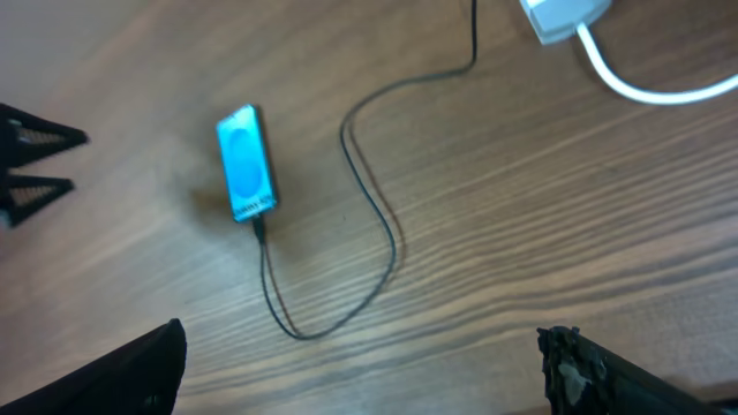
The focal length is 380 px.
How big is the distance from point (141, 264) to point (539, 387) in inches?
21.18

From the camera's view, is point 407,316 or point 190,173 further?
point 190,173

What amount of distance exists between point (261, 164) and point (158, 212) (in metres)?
0.202

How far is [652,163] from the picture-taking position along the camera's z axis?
312 millimetres

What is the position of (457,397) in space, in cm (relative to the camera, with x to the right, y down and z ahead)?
(8.6, 17.9, 35.0)

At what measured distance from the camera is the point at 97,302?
1.902 ft

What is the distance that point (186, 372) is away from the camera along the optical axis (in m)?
0.486

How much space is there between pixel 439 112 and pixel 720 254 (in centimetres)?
26.1

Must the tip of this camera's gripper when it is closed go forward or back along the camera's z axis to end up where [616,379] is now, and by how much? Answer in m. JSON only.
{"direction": "back", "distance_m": 0.026}

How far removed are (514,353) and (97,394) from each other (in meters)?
0.340

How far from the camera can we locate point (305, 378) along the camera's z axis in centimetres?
41.5

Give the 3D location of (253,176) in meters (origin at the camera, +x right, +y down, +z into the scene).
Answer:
(-0.142, -0.037, 0.472)

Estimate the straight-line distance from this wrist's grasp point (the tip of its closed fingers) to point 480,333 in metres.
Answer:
0.288

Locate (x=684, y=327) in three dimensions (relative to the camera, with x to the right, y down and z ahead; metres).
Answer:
(0.249, 0.095, 0.290)

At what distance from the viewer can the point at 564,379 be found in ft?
0.281

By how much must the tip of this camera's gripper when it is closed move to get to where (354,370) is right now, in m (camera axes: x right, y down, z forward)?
(-0.011, 0.139, 0.299)

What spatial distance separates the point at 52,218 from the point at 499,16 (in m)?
0.784

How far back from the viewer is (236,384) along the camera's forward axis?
0.451 metres

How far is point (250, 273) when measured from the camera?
1.523ft

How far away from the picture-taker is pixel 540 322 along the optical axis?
0.330 m

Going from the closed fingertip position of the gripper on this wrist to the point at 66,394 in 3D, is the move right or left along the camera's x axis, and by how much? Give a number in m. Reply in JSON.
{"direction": "left", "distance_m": 0.048}

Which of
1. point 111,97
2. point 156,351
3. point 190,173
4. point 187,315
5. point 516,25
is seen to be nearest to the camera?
point 156,351

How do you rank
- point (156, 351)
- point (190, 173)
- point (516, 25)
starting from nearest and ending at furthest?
point (156, 351) → point (516, 25) → point (190, 173)

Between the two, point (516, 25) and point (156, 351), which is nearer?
point (156, 351)

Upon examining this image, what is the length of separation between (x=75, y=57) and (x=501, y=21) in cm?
76.4

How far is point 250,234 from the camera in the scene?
47.2 centimetres

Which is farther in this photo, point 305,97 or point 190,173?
point 190,173
